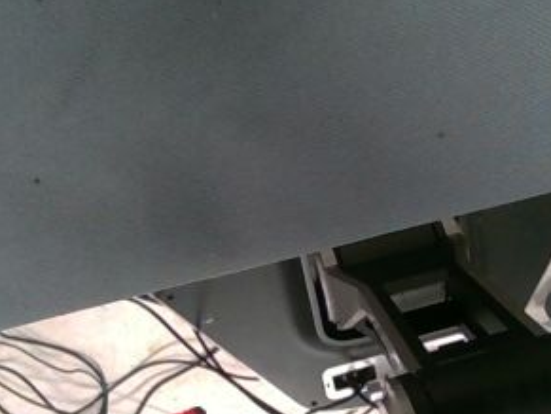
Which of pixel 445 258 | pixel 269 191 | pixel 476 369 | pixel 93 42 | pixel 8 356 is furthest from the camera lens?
pixel 8 356

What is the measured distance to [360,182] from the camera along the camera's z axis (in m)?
0.201

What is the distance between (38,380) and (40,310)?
45.48 inches

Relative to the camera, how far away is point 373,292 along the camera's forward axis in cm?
72.4

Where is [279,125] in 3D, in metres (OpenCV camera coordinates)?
(0.001, -0.020, 0.189)

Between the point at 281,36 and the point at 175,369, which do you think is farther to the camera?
the point at 175,369

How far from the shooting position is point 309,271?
87.5 centimetres

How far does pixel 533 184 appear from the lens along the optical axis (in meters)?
0.211

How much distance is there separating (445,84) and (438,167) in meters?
0.023

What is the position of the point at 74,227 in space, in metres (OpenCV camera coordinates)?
(-0.052, 0.006, 0.193)

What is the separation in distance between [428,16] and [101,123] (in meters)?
0.084

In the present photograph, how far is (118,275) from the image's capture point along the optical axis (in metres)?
0.201

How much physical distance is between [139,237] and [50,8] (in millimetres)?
61

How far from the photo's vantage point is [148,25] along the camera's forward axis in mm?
173

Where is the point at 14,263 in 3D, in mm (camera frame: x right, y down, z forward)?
(-68, 15, 194)

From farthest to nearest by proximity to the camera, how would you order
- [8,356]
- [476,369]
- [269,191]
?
[8,356] > [476,369] > [269,191]

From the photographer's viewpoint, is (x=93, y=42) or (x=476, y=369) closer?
(x=93, y=42)

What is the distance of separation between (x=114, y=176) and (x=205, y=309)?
0.729 m

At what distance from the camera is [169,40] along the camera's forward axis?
0.175m

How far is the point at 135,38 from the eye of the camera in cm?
17.3

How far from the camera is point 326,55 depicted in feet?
0.600

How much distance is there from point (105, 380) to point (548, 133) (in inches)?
47.10

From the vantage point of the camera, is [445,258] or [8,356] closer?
[445,258]
